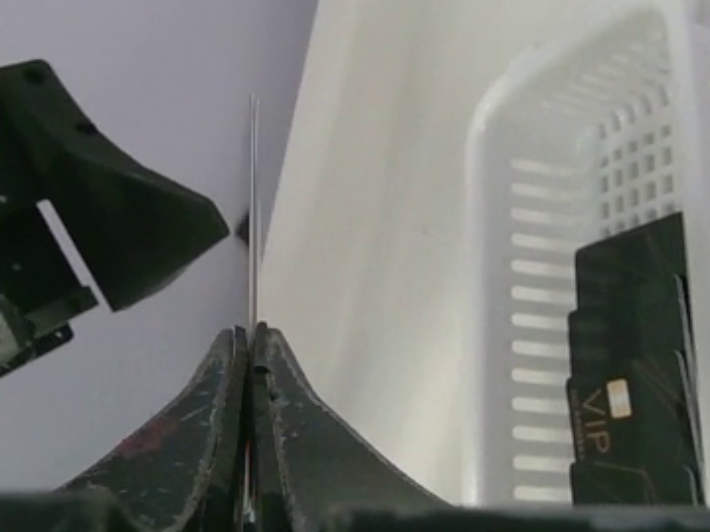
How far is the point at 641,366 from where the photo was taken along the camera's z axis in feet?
0.811

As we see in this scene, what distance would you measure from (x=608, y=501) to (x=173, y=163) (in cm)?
55.3

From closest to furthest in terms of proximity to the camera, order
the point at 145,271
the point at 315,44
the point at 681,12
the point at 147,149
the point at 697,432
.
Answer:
the point at 681,12
the point at 697,432
the point at 145,271
the point at 315,44
the point at 147,149

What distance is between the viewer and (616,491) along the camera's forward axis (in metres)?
0.250

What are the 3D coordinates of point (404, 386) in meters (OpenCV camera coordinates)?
(0.025, 0.062, 0.409)

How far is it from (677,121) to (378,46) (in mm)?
325

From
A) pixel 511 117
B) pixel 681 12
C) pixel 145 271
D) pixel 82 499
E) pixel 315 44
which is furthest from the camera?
pixel 315 44

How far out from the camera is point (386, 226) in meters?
0.456

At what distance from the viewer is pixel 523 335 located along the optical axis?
28.4 cm

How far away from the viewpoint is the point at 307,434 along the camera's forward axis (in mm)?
94

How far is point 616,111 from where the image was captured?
282mm

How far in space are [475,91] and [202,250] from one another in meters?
0.197

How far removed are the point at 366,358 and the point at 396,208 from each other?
89 mm

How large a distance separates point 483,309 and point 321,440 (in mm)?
194

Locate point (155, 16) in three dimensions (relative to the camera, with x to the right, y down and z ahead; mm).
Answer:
(-178, -222, 669)

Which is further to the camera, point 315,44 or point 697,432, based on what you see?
point 315,44

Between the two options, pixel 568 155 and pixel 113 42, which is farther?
pixel 113 42

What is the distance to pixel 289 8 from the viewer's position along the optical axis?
27.70 inches

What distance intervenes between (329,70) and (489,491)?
0.404 metres

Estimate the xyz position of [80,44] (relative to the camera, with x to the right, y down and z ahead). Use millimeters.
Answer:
(-243, -196, 656)

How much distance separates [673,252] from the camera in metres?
0.244

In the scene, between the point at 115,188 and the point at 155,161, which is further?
the point at 155,161

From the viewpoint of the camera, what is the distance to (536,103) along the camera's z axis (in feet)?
0.914
